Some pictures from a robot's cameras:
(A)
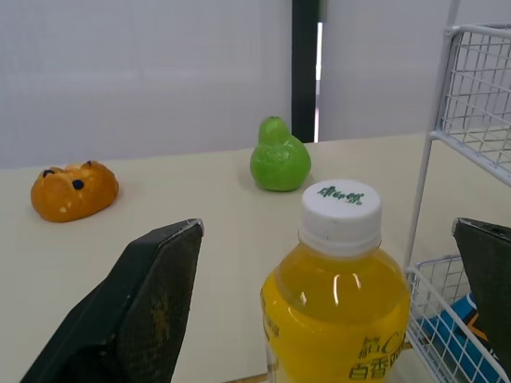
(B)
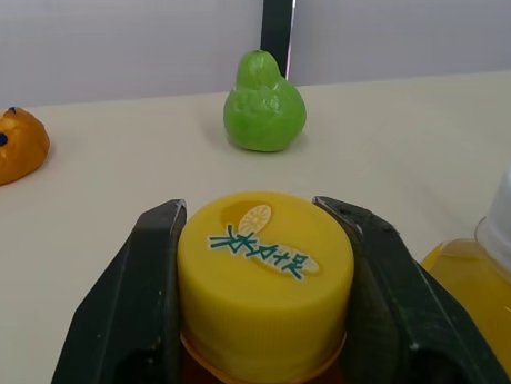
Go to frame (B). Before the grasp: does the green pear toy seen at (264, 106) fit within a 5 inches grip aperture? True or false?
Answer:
true
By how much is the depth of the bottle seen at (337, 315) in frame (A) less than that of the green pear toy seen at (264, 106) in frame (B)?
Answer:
9.6 inches
